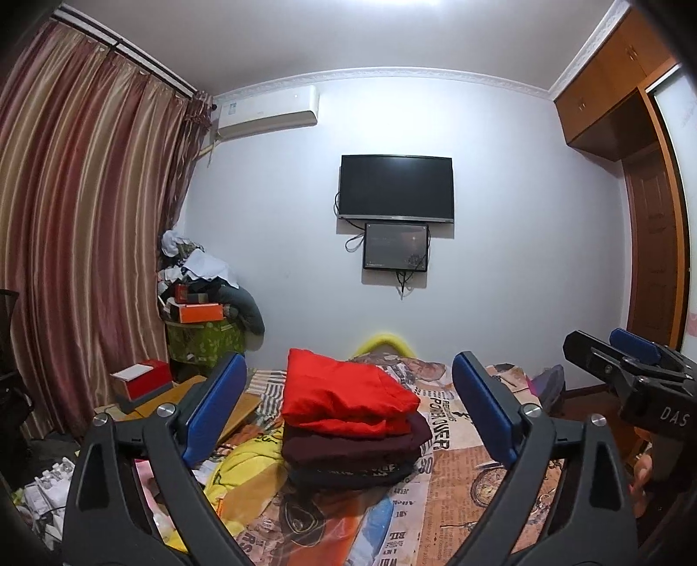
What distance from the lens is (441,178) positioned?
151.8 centimetres

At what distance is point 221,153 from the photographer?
1.849m

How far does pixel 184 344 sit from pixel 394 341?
1347mm

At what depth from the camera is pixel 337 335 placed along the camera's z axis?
174.7 centimetres

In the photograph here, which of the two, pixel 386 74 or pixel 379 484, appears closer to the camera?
pixel 379 484

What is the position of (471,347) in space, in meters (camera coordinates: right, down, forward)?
(0.812, 0.440, 1.607)

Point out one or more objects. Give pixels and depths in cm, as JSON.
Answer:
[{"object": "yellow garment", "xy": [248, 462], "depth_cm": 45.1}, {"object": "bed", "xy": [462, 483], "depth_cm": 38.2}]

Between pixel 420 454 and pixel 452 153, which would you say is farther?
pixel 452 153

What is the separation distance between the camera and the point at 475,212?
5.114 ft

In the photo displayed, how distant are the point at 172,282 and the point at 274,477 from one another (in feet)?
5.003

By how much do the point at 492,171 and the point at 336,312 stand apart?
4.693 feet

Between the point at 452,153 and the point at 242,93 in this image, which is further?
the point at 242,93

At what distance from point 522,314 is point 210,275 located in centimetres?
204.2

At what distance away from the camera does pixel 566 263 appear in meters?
1.454

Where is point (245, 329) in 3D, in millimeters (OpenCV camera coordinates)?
(-738, 343, 1795)

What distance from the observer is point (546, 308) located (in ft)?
4.912

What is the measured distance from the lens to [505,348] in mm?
1564

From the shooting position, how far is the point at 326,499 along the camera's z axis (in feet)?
1.369
